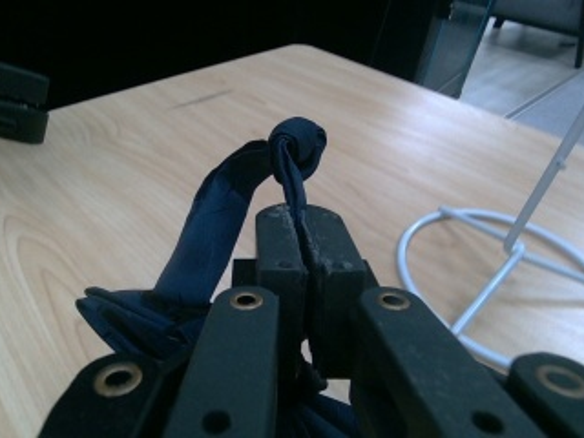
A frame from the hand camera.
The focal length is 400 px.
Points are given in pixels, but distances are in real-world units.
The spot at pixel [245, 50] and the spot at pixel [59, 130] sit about 115.9 cm from each other.
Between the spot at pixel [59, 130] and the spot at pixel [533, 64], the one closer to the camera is the spot at pixel [59, 130].
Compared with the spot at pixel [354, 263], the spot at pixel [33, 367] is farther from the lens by 10.9 cm.
